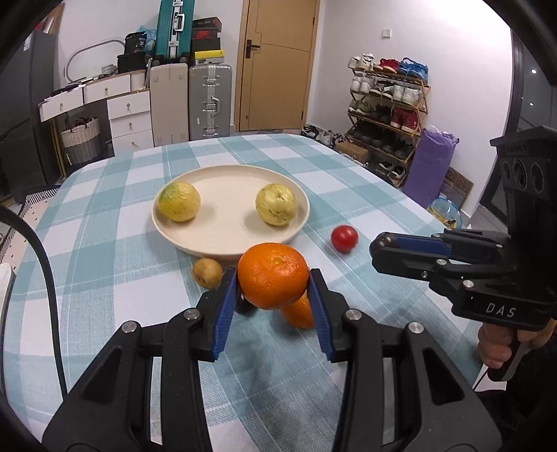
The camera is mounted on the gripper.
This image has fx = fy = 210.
Q: Checking: how far is the spot at (186, 239) from my camera right now, in centimeters? Digits only.
A: 25.8
Q: Checking: how far is the spot at (104, 300) from my camera right now, in centimeters? Digits only.
A: 16.8
Q: Checking: how far is the spot at (318, 40) from my camera right now, in centimeters? Digits only.
A: 199.7
Q: Checking: how far is the spot at (314, 37) from my camera right now, in centimeters? Digits only.
A: 193.0
Q: Checking: how far is the spot at (152, 227) from my camera right now, in centimeters? Digits only.
A: 27.3
